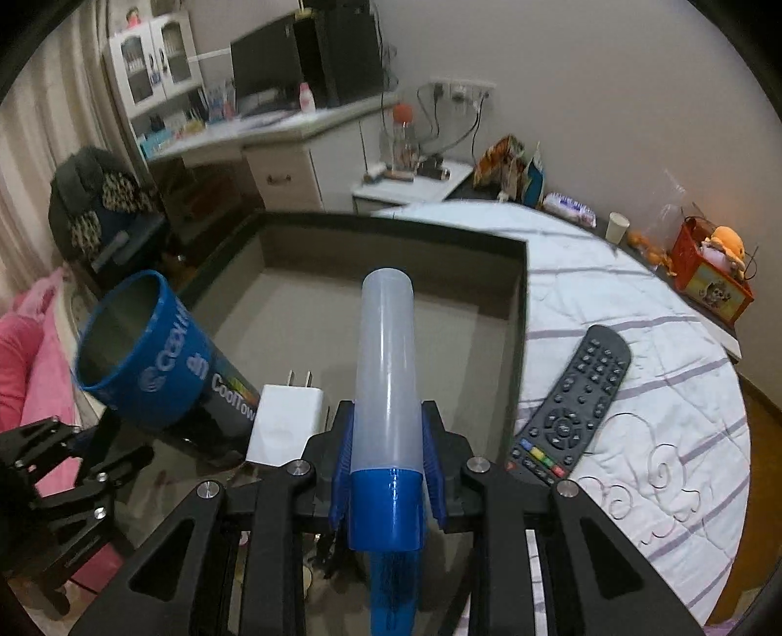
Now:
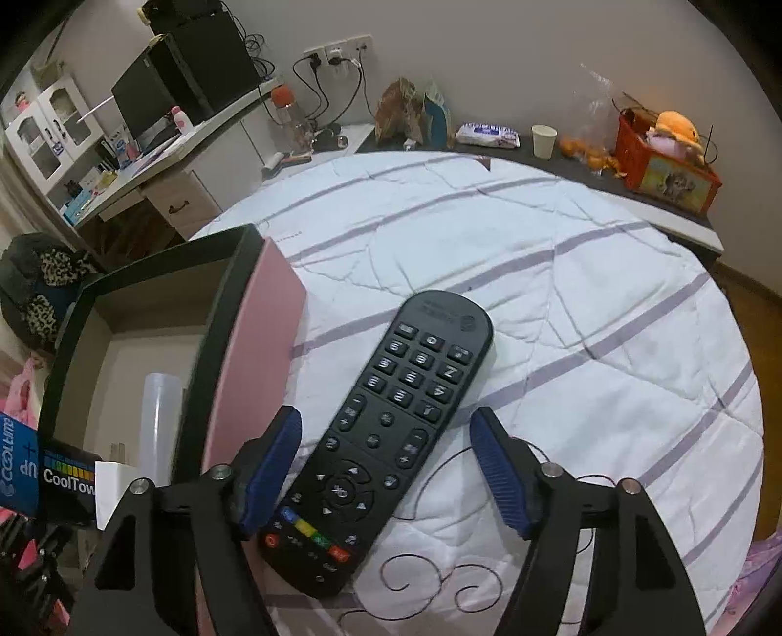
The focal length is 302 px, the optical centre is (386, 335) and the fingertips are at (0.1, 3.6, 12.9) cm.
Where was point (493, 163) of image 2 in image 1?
[617, 251]
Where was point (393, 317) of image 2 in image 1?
[584, 334]
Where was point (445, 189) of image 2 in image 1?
[594, 262]
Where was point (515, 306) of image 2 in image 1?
[635, 347]
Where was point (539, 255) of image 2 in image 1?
[646, 322]
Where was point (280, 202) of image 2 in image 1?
[474, 223]
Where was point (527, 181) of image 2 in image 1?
[637, 273]
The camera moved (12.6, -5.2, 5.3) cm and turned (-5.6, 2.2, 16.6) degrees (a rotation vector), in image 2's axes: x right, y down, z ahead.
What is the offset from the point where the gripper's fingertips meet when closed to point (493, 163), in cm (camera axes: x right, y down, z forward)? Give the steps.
Match in image 1: (617, 251)
Lens distortion: too large to triangulate
Depth ≈ 19.4 cm
Right of the camera ≈ 8.3 cm
Down from the camera ≈ -13.2 cm
From the fingertips = (right, down, depth) − fingertips = (8.3, -13.2, 19.4) − (0.1, 3.6, 12.9) = (8.2, -16.8, 6.5) cm
Between the fingers? no
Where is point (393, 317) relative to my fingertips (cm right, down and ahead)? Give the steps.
Match in image 1: (584, 334)
Lens distortion: too large to triangulate
Depth ≈ 14.7 cm
Right of the camera = (x − centre x) × depth / focal length = (393 − 386) × 14.7 / 302 = 0.3 cm
Down from the camera = (y − centre y) × depth / focal length = (317 − 335) × 14.7 / 302 = -0.9 cm
From the fingertips = (right, down, depth) − fingertips = (0.3, -0.9, 14.7) − (0.1, 3.6, 12.9) = (0.2, -4.5, 1.8) cm
Between the fingers? no
